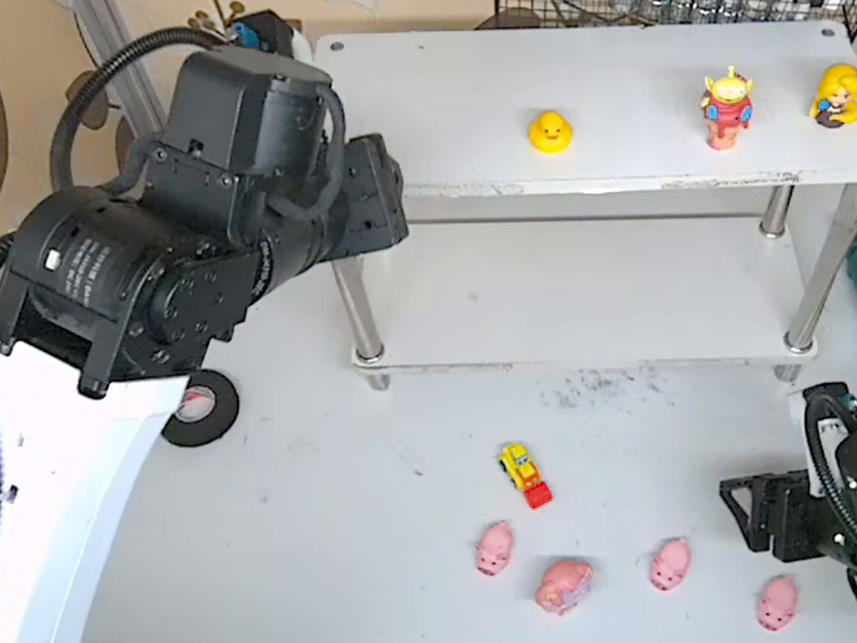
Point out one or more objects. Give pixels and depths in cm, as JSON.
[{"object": "yellow rubber duck", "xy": [549, 133], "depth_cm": 73.9}, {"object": "large pink pig toy", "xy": [559, 586], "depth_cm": 82.4}, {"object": "yellow bear toy", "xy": [834, 102], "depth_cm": 76.0}, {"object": "alien figure toy", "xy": [727, 110], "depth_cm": 71.7}, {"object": "yellow red toy car", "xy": [520, 462], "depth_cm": 93.0}, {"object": "pink pig toy", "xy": [774, 606], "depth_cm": 83.8}]
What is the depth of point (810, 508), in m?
0.751
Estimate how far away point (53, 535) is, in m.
0.367
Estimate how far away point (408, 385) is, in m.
1.009
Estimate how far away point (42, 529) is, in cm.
36.4
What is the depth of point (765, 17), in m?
0.888
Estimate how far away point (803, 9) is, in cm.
87.1
